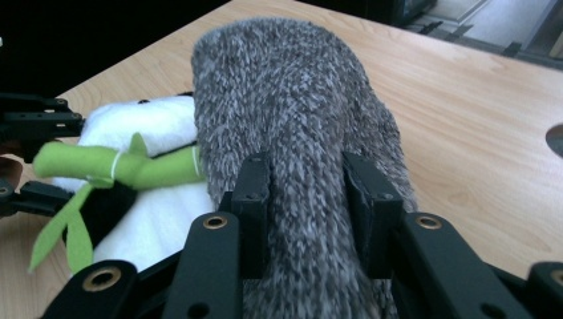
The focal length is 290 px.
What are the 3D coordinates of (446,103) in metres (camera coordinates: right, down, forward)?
(0.164, -0.056, 0.282)

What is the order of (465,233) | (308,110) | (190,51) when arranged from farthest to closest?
(190,51), (465,233), (308,110)

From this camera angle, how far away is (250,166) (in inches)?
3.60

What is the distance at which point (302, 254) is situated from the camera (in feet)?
0.244

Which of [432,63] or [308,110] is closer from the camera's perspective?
[308,110]

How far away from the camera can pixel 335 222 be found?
79 mm

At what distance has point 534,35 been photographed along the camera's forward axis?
1.321 meters

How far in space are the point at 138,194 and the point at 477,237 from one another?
21.9 cm

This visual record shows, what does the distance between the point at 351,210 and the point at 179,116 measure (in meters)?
0.140

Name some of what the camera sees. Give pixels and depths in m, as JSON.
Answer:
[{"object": "sock", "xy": [299, 153], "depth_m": 0.091}, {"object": "green bamboo stick", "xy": [120, 164], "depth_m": 0.142}]

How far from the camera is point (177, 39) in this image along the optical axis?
0.489 m

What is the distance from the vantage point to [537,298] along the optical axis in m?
0.056

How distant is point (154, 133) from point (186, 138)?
0.019 meters

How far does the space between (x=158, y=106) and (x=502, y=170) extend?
263 millimetres

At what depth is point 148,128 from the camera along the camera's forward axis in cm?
17.6

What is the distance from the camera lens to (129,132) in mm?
173

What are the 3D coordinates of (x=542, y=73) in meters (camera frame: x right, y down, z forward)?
(0.259, -0.085, 0.282)

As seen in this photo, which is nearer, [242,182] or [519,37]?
[242,182]
